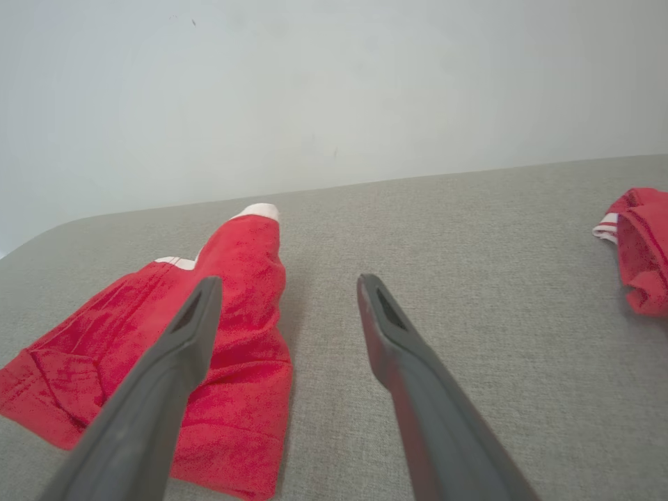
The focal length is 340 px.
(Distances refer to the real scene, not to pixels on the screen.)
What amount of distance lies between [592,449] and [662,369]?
0.065 meters

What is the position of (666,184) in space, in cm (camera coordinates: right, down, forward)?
(31.5, -6.3, 34.4)

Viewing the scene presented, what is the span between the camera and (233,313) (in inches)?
7.75

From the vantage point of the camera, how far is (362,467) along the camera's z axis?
16.8cm

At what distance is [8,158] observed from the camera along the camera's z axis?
77.7 cm

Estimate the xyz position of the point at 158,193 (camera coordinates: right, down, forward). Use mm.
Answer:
(-387, -127, 735)

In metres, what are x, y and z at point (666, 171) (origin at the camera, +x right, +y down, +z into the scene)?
(0.342, -0.081, 0.373)

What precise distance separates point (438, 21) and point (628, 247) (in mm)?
398

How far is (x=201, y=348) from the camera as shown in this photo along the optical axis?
0.082 m

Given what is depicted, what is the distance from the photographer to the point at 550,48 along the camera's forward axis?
48.0cm

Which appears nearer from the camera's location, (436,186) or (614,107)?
(436,186)

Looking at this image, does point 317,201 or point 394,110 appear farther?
point 394,110

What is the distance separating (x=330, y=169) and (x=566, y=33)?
36.7cm

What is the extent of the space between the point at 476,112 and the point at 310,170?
0.909 ft

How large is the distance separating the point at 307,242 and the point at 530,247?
0.192 m

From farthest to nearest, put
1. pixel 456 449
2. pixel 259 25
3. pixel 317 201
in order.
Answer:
1. pixel 259 25
2. pixel 317 201
3. pixel 456 449

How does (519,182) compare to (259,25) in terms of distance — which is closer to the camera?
(519,182)

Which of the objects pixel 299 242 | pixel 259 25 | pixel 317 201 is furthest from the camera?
pixel 259 25

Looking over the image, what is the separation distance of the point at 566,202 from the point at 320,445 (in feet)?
1.002

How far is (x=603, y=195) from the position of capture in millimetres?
334

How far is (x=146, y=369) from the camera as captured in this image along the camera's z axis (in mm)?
69

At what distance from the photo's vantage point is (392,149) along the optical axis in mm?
589

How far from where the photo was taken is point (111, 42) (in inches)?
23.00
